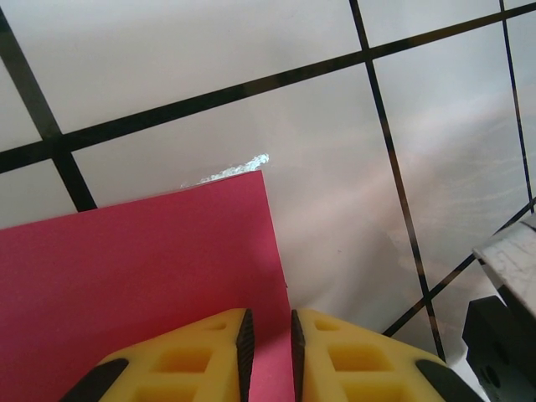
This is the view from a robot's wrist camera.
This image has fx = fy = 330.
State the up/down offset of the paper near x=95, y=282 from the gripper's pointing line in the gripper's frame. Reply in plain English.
24 mm up in the tool frame.

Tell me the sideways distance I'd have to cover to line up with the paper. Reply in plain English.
It comes to 39 mm left.

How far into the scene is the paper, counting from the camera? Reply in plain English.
About 74 mm.

